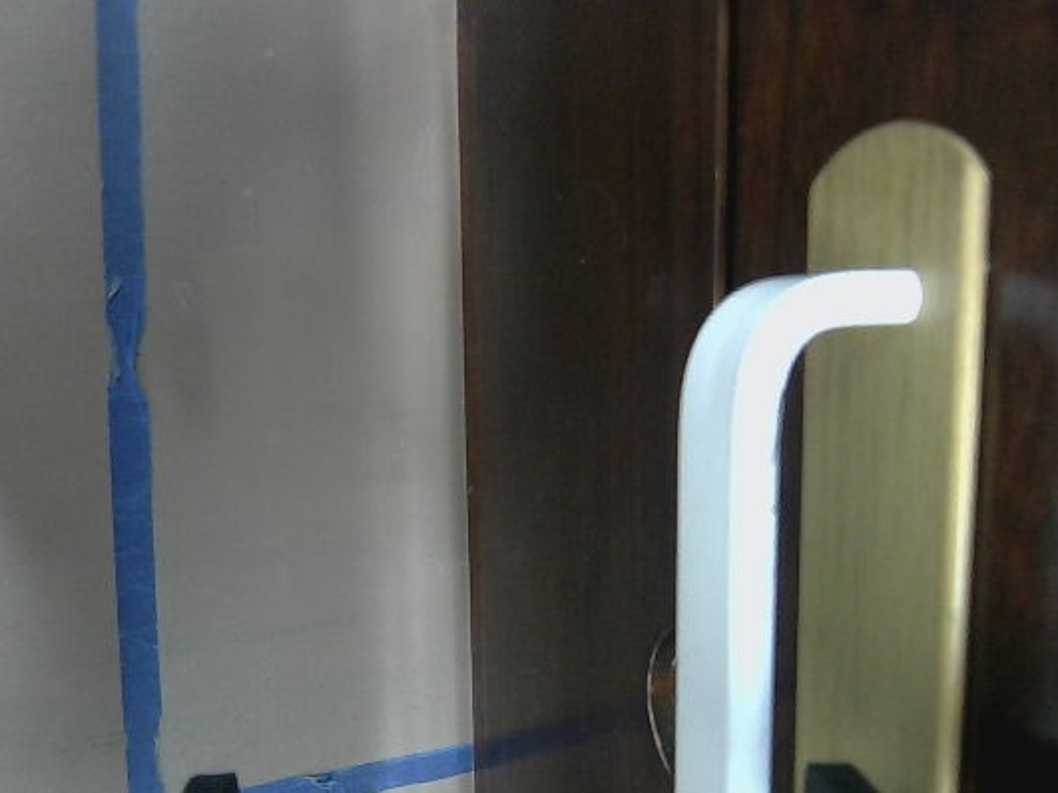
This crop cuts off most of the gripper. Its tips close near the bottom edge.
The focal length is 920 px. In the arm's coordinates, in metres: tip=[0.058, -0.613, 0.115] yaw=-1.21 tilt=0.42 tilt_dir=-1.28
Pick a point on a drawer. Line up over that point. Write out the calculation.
Drawer: at (1019, 375)
Where the gripper would land: (316, 604)
Error right in the picture: about 0.051 m
Error up in the picture: about 0.073 m
Picture right, in the arm's axes = (cos(yaw), sin(yaw)) = (cos(-1.21), sin(-1.21)) = (0.353, -0.936)
Picture up, in the arm's axes = (-sin(yaw), cos(yaw)) = (0.936, 0.353)
Move = error right * picture right + error up * picture up = 0.051 * (0.353, -0.936) + 0.073 * (0.936, 0.353) = (0.086, -0.022) m
Goal = tip + move = (0.058, -0.613) + (0.086, -0.022) = (0.144, -0.635) m
Length of the move = sqrt(0.086^2 + (-0.022)^2) = 0.089 m
Lined up to begin with (within 0.02 m)? 0.089 >= 0.02, so no
